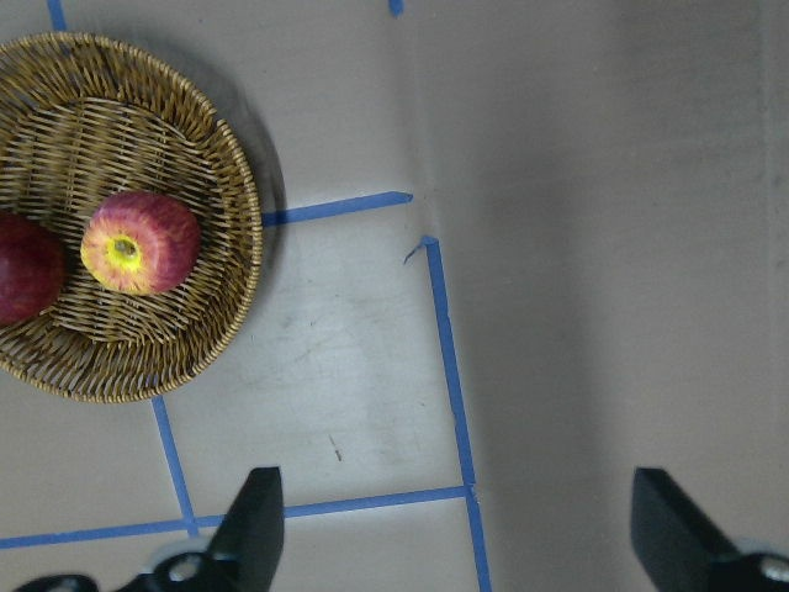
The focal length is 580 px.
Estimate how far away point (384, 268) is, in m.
0.424
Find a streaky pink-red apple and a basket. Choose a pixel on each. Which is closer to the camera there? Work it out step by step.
Streaky pink-red apple: pixel (141, 239), depth ≈ 35.5 cm
Basket: pixel (100, 120), depth ≈ 40.9 cm
Comparison: 35.5 < 40.9
Closer to the camera: streaky pink-red apple
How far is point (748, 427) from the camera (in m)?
0.436
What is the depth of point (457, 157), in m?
0.403
